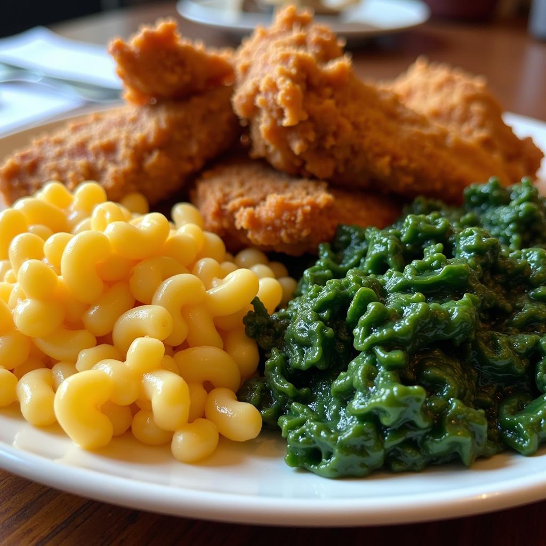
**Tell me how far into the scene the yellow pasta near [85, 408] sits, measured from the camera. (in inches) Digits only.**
12.5

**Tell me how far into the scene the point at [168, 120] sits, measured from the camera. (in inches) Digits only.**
17.4

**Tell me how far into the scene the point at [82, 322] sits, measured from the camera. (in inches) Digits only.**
14.0

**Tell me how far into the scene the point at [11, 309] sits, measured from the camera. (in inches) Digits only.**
14.0

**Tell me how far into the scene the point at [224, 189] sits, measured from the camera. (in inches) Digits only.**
16.9

